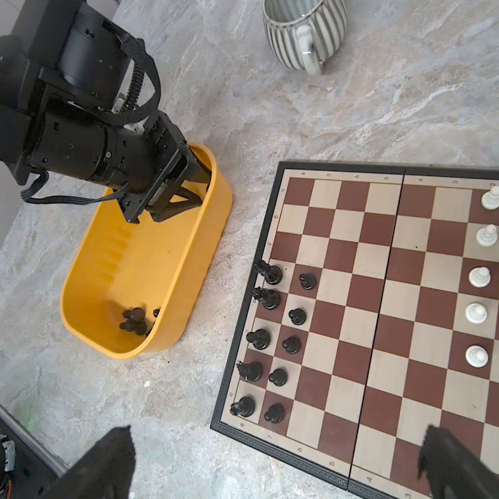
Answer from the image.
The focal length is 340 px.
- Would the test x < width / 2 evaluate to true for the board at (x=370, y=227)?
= no
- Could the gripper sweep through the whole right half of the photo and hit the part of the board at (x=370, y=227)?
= yes
